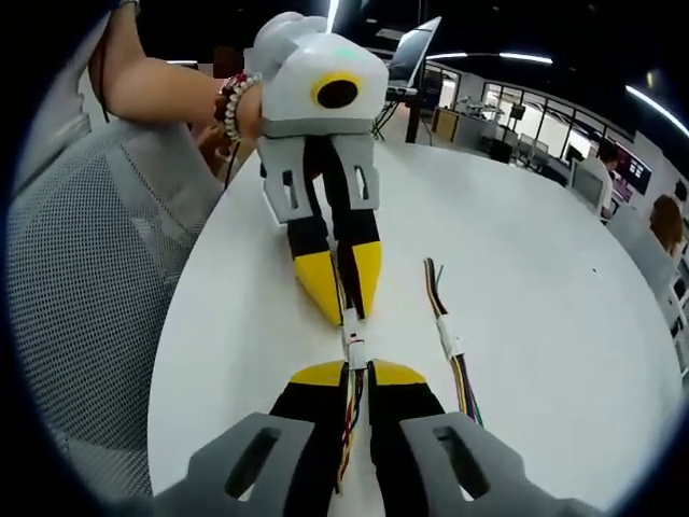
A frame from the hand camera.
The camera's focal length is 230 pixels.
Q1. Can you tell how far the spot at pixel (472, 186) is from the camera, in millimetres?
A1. 374 mm

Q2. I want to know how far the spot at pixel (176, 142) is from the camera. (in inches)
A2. 7.6 in

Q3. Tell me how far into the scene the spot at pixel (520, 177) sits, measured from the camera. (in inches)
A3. 21.3 in

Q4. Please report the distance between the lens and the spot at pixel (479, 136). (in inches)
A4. 158.6 in

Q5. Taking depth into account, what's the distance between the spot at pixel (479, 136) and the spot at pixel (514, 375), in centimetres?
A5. 563.5 cm

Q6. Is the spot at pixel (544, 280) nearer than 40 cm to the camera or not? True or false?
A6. true

